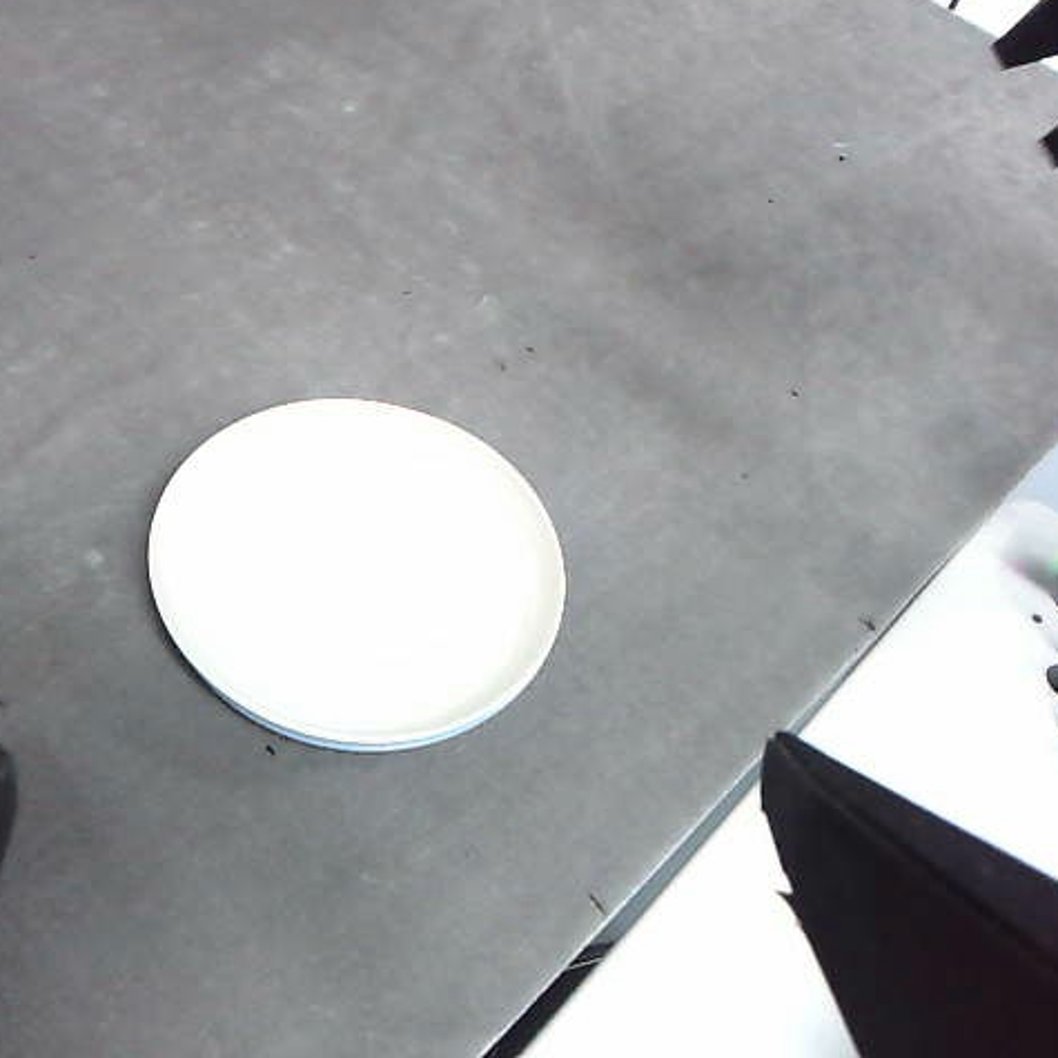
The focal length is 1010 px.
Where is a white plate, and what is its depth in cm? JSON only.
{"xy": [359, 566], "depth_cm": 51.4}
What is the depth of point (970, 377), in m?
0.650
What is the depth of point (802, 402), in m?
0.623
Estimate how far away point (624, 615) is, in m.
0.524
